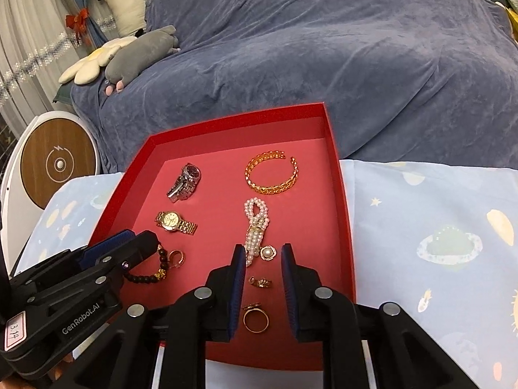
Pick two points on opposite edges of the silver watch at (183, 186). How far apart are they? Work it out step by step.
Physical span ≈ 5.0 cm
Endpoints: (174, 202), (196, 166)
Span in the image = sqrt((196 - 174)^2 + (202 - 166)^2) = 42 px
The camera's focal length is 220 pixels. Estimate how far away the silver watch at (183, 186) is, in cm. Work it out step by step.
Depth = focal length * physical span / span in the image = 220 * 5.0 / 42 = 26.2 cm
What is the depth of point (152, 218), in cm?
24.4
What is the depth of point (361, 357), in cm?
4.4
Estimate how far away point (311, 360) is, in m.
0.12
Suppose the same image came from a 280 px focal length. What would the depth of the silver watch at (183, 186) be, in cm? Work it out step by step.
Depth = focal length * physical span / span in the image = 280 * 5.0 / 42 = 33.3 cm
